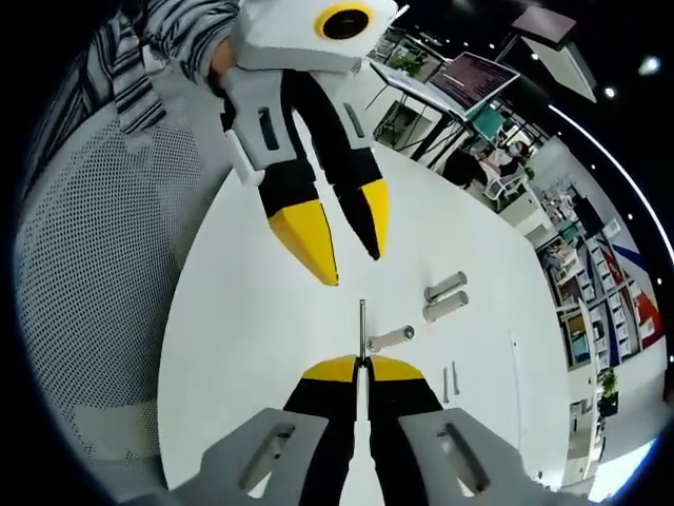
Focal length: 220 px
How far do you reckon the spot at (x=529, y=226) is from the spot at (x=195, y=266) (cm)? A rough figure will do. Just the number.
378
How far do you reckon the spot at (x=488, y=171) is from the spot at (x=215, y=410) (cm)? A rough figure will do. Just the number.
260
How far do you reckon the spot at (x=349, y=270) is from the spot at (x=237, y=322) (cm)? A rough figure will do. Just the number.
14
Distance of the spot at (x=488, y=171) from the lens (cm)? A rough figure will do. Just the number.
192
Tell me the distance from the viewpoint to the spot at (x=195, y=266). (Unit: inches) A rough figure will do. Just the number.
7
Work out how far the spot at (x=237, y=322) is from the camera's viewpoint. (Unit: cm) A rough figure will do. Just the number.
18
